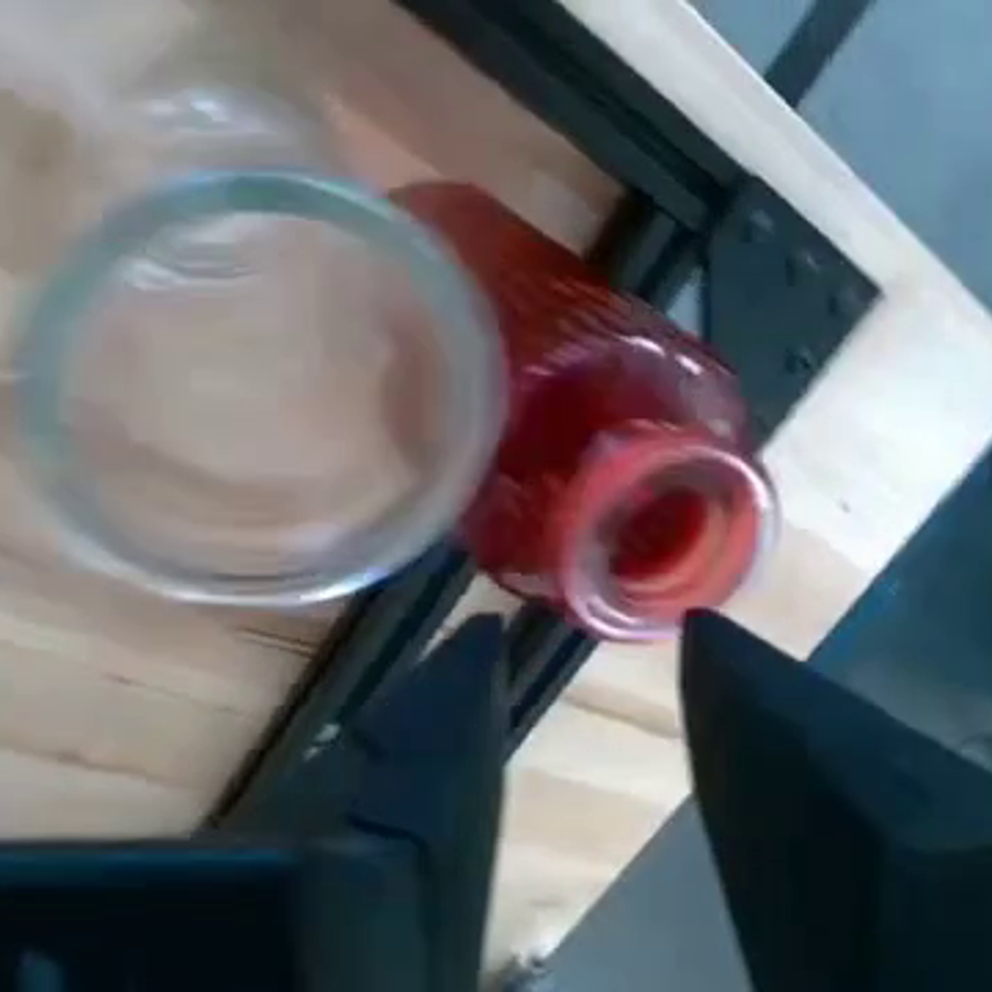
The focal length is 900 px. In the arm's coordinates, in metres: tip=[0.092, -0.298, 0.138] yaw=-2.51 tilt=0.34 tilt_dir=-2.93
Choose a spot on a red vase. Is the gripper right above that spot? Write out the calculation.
Red vase: at (643, 524)
Where the gripper would land: (539, 552)
Error right in the picture ≈ 0.018 m
Error up in the picture ≈ -0.001 m
Picture right, in the arm's axes = (cos(yaw), sin(yaw)) = (cos(-2.51), sin(-2.51)) = (-0.807, -0.590)
Picture up, in the arm's axes = (-sin(yaw), cos(yaw)) = (0.590, -0.807)
Move = error right × picture right + error up × picture up = 0.018 × (-0.807, -0.590) + (-0.001) × (0.590, -0.807) = (-0.015, -0.010) m
Goal = tip + move = (0.092, -0.298) + (-0.015, -0.010) = (0.077, -0.308) m
Distance to move = √((-0.015)² + (-0.010)²) = 0.018 m
Lined up (within 0.02 m)? 0.018 < 0.02, so yes
